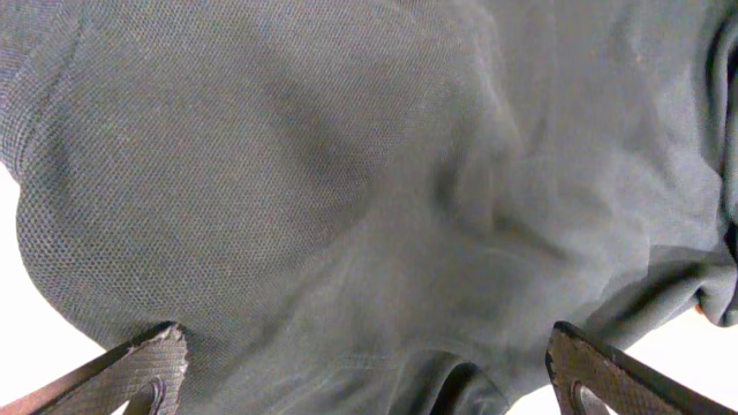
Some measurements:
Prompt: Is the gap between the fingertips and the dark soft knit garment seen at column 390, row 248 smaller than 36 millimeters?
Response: No.

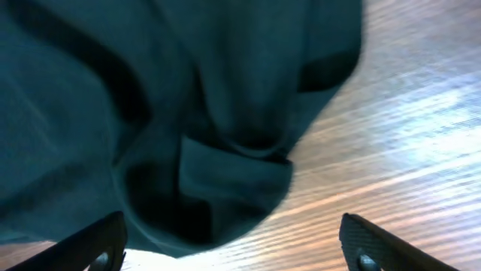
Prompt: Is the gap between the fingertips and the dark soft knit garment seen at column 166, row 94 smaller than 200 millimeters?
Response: Yes.

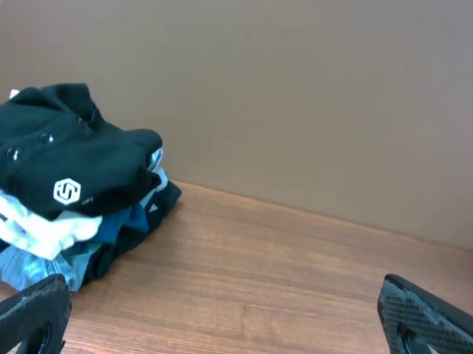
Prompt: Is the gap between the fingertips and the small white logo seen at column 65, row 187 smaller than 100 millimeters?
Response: No.

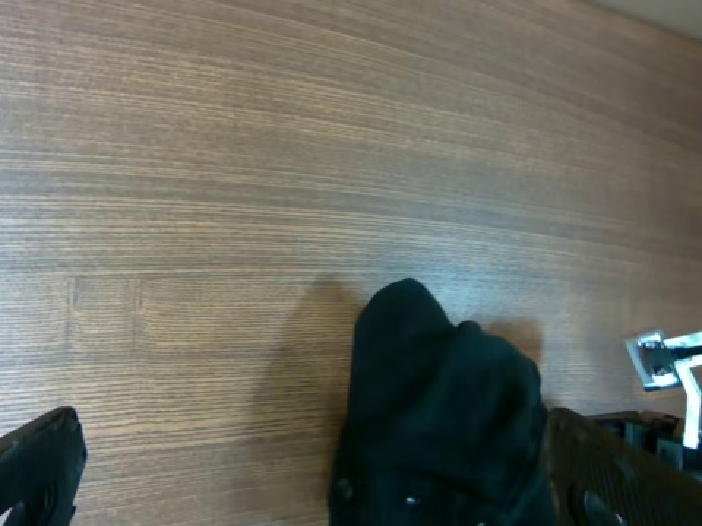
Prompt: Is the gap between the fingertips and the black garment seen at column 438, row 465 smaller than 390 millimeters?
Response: Yes.

